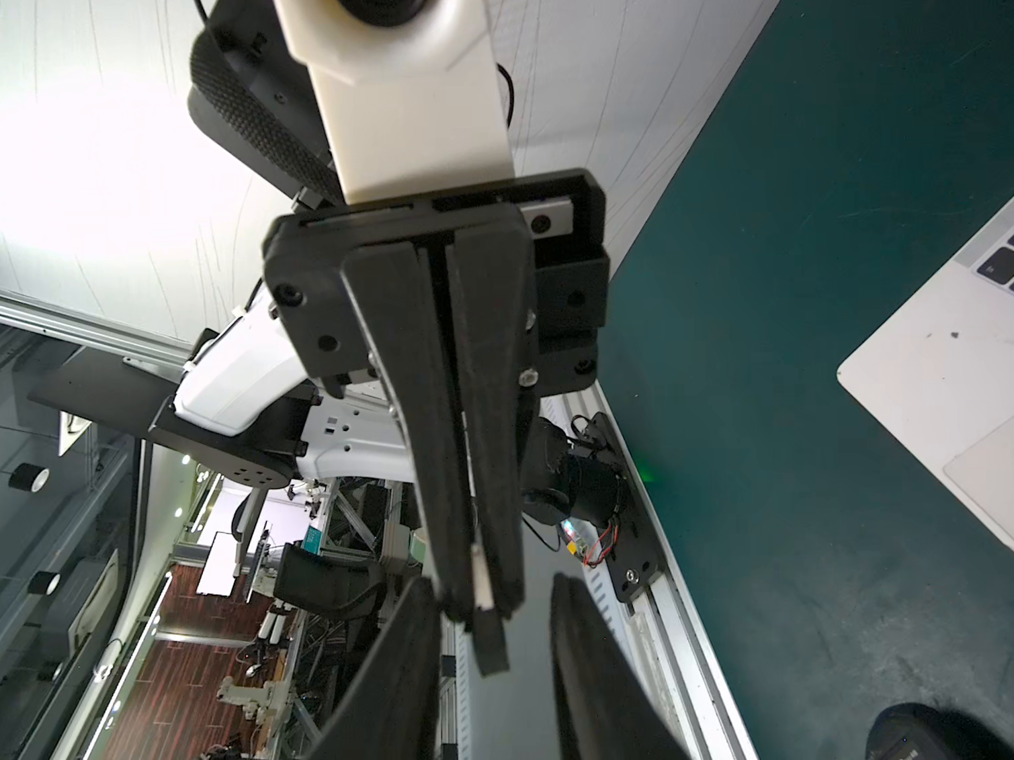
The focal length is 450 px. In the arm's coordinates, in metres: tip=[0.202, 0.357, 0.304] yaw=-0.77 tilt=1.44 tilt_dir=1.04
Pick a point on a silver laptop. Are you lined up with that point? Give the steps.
Silver laptop: pixel (984, 375)
Spot straight below the gripper: (483, 606)
Offset right in the picture ≈ 0.066 m
Offset up in the picture ≈ 0.143 m
Picture right, in the arm's axes = (cos(yaw), sin(yaw)) = (cos(-0.77), sin(-0.77)) = (0.718, -0.696)
Picture up, in the arm's axes = (-sin(yaw), cos(yaw)) = (0.696, 0.718)
Move = offset right · picture right + offset up · picture up = 0.066 · (0.718, -0.696) + 0.143 · (0.696, 0.718) = (0.147, 0.057) m
Goal = tip + move = (0.202, 0.357) + (0.147, 0.057) = (0.349, 0.414) m
Length of the move = √(0.147² + 0.057²) = 0.158 m
Lined up (within 0.02 m)? 0.158 ≥ 0.02, so no
